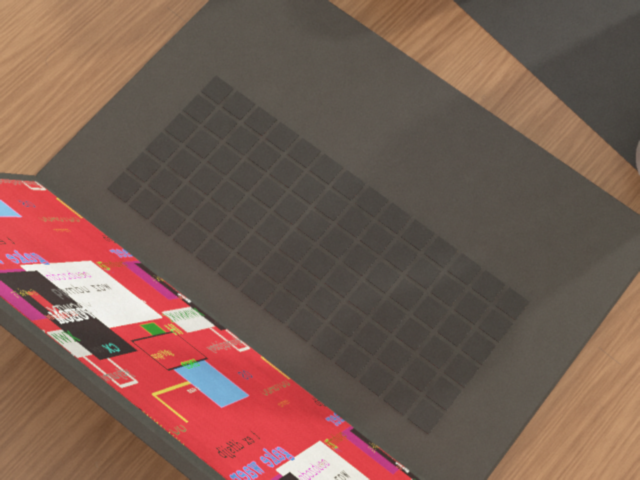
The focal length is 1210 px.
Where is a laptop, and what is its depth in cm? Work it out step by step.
Pixel: (308, 257)
Opposite edges: (96, 114), (524, 427)
Span in pixels = √((524 - 96)² + (427 - 114)²) = 530 px
Physical span ≈ 35.0 cm
Depth = focal length · physical span / span in pixels = 1210 · 35.0 / 530 = 79.9 cm
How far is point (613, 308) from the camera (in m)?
0.795
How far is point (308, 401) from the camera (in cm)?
72.8
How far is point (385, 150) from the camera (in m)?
0.819
